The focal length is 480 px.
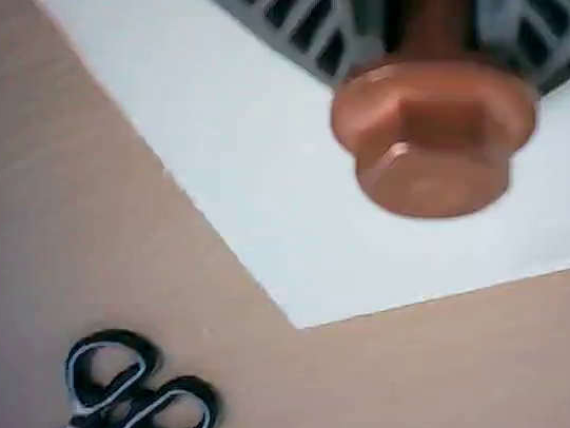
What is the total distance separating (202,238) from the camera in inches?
10.19

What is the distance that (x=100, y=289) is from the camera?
0.273 m

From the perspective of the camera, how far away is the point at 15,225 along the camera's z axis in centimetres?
27.3

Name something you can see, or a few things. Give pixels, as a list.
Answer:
- bolt (431, 138)

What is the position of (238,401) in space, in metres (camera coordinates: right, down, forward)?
(-0.026, 0.106, 0.276)

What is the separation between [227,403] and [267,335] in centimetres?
4.6

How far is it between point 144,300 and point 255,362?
71mm

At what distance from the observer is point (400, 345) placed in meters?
0.258

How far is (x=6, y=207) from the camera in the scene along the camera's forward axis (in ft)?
0.896

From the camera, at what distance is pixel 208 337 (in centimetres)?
27.2

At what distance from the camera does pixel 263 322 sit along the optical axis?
0.266m

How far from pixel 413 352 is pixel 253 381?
9.1 centimetres

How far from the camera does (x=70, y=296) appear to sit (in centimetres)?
27.3

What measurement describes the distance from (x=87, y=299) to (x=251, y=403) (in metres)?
0.109

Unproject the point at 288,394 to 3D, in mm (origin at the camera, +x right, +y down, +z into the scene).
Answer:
(2, 102, 276)
